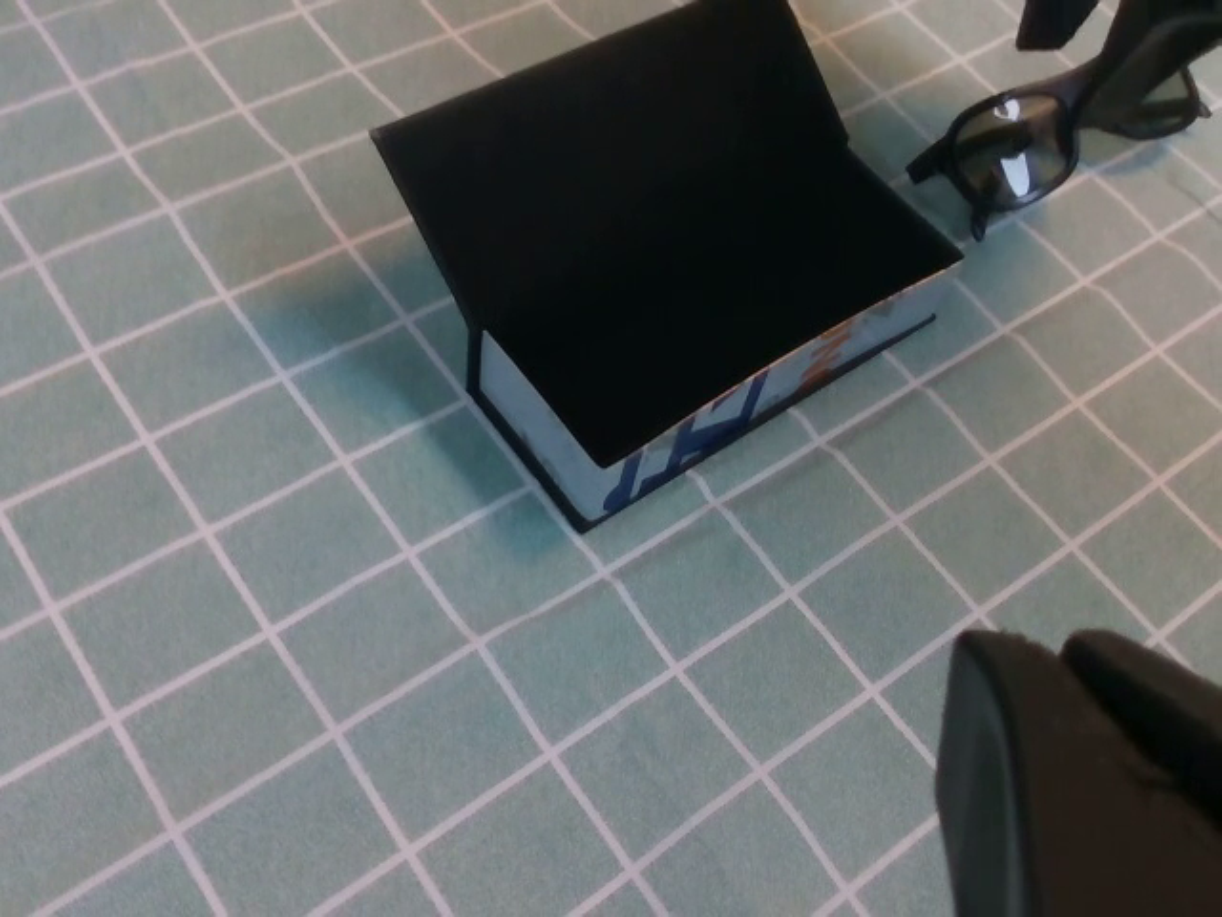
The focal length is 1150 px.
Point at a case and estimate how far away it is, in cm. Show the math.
Pixel: (669, 251)
Endpoints: (553, 60), (771, 417)
Apparent size = √((771 - 553)² + (417 - 60)²) = 418 px
Physical size ≈ 13.0 cm
Distance from the camera = focal length × physical size / apparent size = 1150 × 13.0 / 418 = 35.8 cm
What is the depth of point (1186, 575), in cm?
37.0
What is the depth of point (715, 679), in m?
0.335
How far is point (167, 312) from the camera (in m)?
0.377
